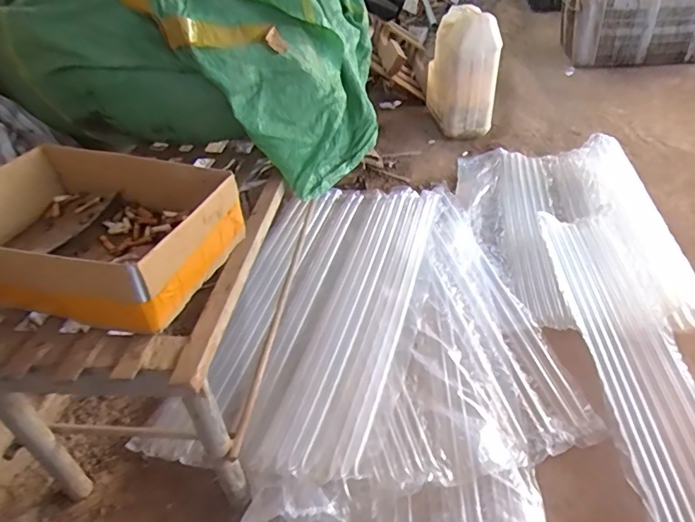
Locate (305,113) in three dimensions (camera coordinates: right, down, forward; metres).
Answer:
(-0.068, -0.255, 0.862)

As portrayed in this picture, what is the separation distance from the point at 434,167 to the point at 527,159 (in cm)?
30.7

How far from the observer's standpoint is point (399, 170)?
1596 millimetres

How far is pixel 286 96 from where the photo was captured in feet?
2.798

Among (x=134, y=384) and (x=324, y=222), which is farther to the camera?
(x=324, y=222)

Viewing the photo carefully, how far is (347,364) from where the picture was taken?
90.6 cm

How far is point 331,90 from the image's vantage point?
0.874 m

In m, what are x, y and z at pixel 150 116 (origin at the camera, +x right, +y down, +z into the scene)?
(-0.339, -0.252, 0.907)

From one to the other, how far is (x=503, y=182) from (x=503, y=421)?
84.2cm

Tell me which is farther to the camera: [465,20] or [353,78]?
[465,20]

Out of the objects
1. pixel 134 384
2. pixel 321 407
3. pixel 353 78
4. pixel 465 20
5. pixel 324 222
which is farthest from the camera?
pixel 465 20

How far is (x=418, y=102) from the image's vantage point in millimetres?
2146

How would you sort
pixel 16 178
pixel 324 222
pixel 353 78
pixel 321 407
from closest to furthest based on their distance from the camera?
pixel 16 178 < pixel 321 407 < pixel 353 78 < pixel 324 222

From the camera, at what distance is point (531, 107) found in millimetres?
1946

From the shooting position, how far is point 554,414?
82.8 cm

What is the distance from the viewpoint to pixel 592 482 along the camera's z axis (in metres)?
0.732

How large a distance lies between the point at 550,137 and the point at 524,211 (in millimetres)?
574

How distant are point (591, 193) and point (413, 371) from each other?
791 millimetres

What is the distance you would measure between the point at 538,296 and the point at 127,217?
2.638 ft

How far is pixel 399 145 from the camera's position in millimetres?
1854

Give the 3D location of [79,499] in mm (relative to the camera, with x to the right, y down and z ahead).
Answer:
(-413, 373, 817)

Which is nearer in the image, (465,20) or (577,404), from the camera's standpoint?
(577,404)

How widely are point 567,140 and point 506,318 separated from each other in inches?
39.81
